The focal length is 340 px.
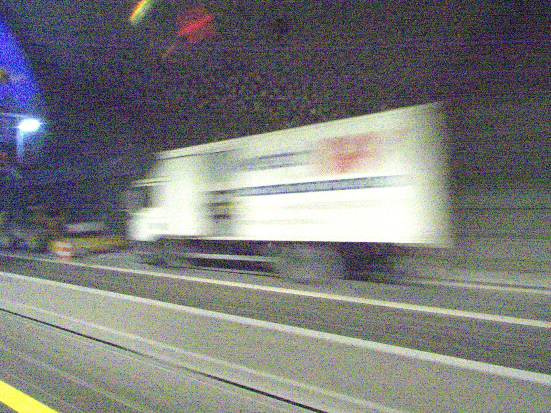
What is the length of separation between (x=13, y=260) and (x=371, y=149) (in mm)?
11610

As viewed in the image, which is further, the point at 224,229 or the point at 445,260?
the point at 445,260

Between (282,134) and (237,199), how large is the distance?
1.76 metres

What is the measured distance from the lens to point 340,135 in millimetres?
6424

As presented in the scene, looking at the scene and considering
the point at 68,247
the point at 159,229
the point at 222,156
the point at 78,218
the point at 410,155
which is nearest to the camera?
the point at 410,155

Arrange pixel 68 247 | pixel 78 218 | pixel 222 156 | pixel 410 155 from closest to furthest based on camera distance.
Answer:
pixel 410 155 → pixel 222 156 → pixel 68 247 → pixel 78 218

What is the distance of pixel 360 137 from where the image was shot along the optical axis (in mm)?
6255

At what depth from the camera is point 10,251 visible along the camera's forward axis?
1302 cm

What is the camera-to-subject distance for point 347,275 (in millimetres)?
8102

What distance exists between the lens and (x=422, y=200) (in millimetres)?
5863

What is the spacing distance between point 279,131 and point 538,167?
5.97 meters

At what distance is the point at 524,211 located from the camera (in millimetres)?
8126

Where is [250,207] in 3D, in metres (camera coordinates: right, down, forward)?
(-0.57, 0.01, 7.49)

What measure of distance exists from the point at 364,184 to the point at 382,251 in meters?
1.54

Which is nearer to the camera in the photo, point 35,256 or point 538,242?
point 538,242

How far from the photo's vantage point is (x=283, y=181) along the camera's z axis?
23.3ft

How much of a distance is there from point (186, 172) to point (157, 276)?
8.27ft

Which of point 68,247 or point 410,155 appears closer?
point 410,155

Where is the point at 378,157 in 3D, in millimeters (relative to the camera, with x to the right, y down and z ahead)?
(1828, -838, 6123)

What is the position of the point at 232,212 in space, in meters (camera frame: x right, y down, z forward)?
(-0.98, 0.14, 7.65)

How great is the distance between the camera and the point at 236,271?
866 cm

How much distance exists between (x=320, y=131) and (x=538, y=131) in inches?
200

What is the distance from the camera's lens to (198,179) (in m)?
8.12
